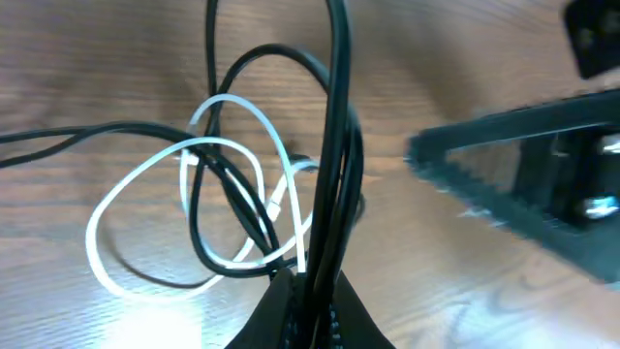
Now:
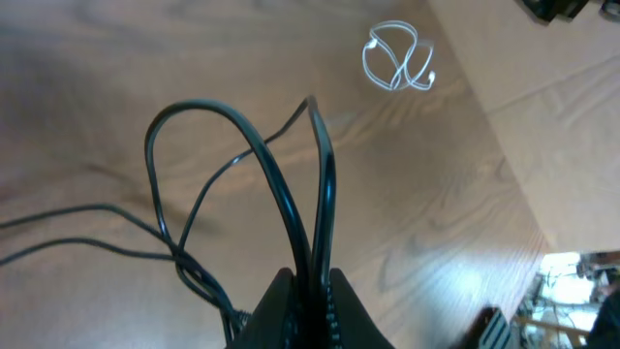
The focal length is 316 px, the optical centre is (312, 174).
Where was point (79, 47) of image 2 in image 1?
out of view
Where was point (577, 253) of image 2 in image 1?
out of view
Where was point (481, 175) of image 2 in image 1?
hidden
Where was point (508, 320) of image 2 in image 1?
out of view
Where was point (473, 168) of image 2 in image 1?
hidden
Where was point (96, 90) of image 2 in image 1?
[198, 20]
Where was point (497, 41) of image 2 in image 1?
out of view
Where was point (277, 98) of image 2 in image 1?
[398, 84]
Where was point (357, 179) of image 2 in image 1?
[459, 208]
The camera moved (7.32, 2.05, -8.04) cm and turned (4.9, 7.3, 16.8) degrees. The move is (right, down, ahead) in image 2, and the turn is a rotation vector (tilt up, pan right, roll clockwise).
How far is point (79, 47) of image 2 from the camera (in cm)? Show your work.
Match in image 1: out of view, so can't triangulate
Depth by eye ~ 32.8 cm
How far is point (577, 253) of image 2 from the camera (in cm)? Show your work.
Match in image 1: out of view, so can't triangulate
Depth by eye ~ 77.3 cm
